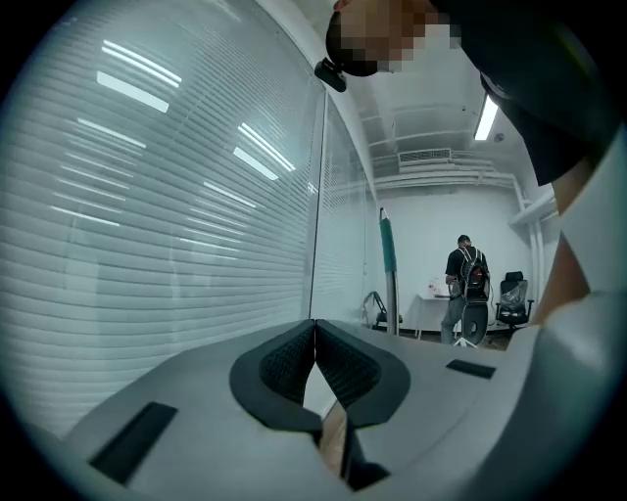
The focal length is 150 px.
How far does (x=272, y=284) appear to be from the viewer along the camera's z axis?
0.388 meters

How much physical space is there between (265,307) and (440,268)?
2.896 m

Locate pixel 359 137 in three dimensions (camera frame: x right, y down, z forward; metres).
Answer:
(0.527, -1.299, 1.436)

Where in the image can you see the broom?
(388,250)

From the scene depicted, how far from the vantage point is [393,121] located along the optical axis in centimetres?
156.6

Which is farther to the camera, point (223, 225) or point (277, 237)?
point (277, 237)

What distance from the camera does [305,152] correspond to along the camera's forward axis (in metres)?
0.524

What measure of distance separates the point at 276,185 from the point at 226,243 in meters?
0.223

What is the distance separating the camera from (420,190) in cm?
239.3

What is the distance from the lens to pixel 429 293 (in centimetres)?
209.3

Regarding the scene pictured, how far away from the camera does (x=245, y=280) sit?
31.3 centimetres

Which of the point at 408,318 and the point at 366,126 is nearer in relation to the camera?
the point at 366,126

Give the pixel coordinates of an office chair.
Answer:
(512, 299)

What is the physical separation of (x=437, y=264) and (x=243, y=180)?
117.00 inches

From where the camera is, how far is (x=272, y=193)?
0.386m

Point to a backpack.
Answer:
(464,283)

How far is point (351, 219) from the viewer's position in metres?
1.024

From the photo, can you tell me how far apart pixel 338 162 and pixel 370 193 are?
4.170ft

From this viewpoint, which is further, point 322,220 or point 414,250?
point 414,250

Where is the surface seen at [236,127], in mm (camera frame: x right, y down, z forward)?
(-182, -290, 269)
